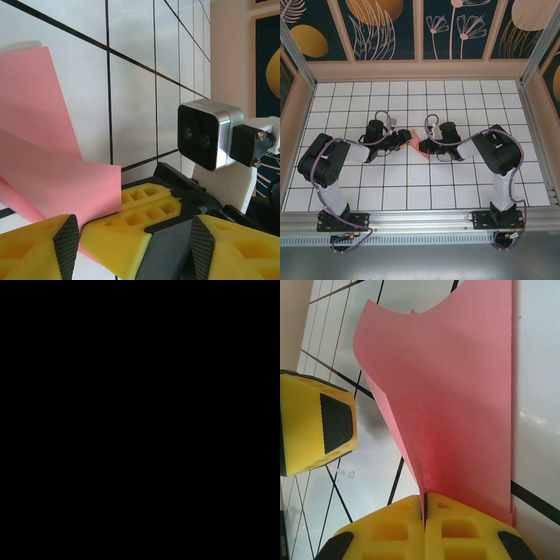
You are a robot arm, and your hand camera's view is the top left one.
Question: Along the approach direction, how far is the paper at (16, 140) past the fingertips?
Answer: 3.1 cm

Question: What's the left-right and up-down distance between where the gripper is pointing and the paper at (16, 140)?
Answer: left by 5.7 cm, then up by 2.3 cm

